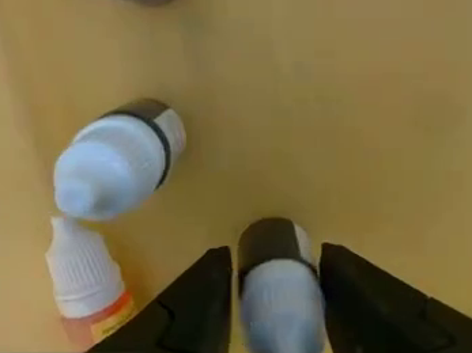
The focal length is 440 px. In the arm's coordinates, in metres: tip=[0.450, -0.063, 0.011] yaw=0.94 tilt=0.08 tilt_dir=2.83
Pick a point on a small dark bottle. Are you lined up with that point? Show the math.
Small dark bottle: at (276, 296)
Going straight down, the gripper lands at: (271, 256)
Error right in the picture ≈ 0.000 m
Error up in the picture ≈ 0.001 m
Picture right, in the arm's axes = (cos(yaw), sin(yaw)) = (cos(0.94), sin(0.94)) = (0.590, 0.808)
Picture up, in the arm's axes = (-sin(yaw), cos(yaw)) = (-0.808, 0.590)
Move = error right × picture right + error up × picture up = 0.000 × (0.590, 0.808) + 0.001 × (-0.808, 0.590) = (-0.001, 0.001) m
Goal = tip + move = (0.450, -0.063) + (-0.001, 0.001) = (0.449, -0.062) m
Length of the move = √((-0.001)² + 0.001²) = 0.001 m
Lined up (within 0.02 m)? 0.001 < 0.02, so yes
